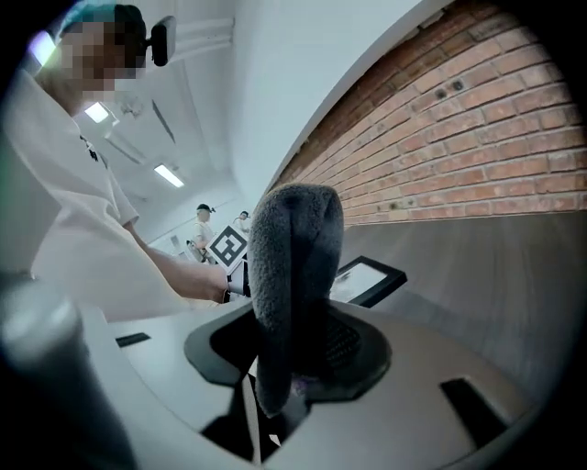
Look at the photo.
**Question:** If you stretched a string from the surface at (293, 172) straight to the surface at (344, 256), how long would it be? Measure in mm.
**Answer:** ~1044 millimeters

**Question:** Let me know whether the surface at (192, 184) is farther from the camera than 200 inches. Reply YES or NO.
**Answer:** NO

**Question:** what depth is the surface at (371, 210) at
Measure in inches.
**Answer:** ~29.9 inches

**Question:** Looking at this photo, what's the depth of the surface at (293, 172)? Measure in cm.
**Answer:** ~132.7 centimeters

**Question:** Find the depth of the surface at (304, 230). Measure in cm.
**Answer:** ~7.6 centimeters

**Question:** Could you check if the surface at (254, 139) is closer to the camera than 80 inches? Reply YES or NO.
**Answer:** YES

